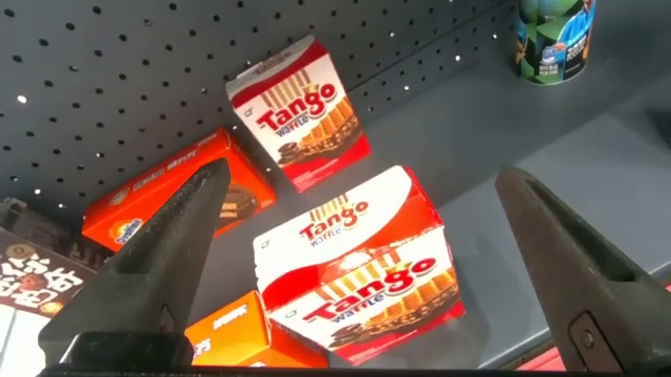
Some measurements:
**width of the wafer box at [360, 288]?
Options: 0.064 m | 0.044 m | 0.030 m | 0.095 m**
0.095 m

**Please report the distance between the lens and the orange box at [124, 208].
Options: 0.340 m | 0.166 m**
0.340 m

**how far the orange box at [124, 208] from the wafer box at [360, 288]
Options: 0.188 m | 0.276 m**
0.276 m

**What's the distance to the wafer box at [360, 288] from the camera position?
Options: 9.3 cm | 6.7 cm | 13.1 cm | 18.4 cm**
18.4 cm

